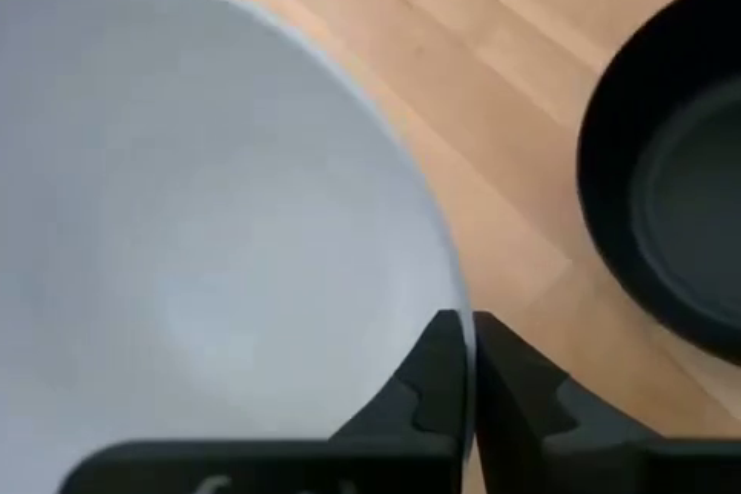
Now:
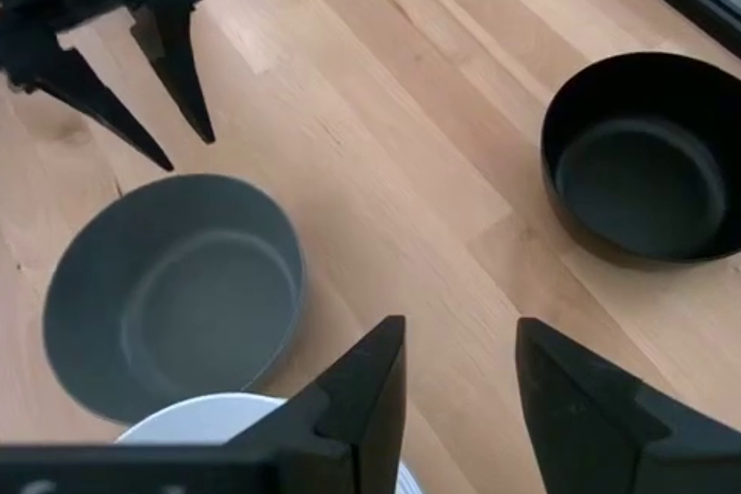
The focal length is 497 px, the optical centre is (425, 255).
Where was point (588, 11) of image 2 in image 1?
out of view
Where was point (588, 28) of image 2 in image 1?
out of view
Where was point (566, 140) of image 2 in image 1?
[643, 137]
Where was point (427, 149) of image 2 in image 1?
[443, 186]
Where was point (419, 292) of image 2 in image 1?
hidden
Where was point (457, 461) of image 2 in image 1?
out of view
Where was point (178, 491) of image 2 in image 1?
on the gripper
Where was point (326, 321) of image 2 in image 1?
hidden
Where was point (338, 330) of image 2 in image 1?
hidden
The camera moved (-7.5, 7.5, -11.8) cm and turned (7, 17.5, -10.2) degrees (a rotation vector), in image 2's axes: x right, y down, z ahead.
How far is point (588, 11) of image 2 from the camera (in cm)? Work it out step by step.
In image 1: out of view, so can't triangulate
Depth by eye ≈ 44.8 cm
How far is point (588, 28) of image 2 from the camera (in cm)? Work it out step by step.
In image 1: out of view, so can't triangulate
Depth by eye ≈ 44.0 cm
